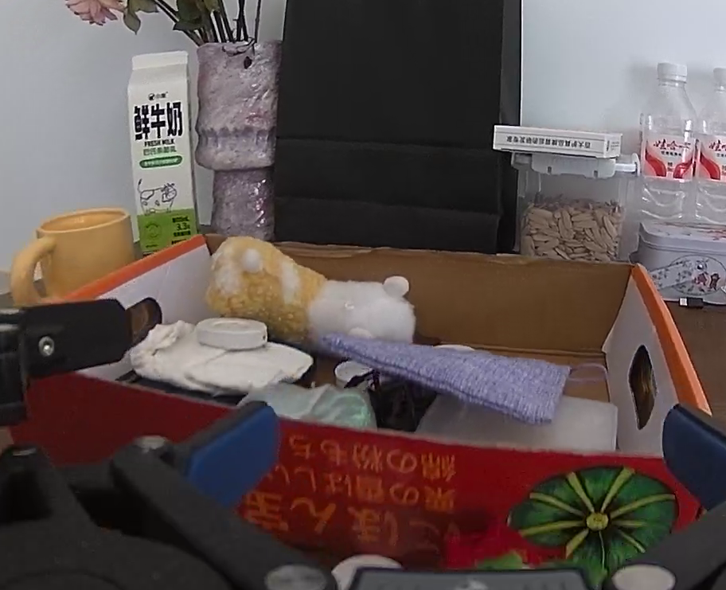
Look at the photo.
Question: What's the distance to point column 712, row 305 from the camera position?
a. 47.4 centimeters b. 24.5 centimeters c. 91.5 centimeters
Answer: a

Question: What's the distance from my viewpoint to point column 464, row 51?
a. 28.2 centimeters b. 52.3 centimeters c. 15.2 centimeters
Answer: b

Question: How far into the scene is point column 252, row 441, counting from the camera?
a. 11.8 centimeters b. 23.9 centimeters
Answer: a

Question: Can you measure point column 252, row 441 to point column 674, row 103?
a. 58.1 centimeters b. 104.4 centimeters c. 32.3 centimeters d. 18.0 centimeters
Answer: a

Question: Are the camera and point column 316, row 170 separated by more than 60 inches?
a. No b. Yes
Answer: a

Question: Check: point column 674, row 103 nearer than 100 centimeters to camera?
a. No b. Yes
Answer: b

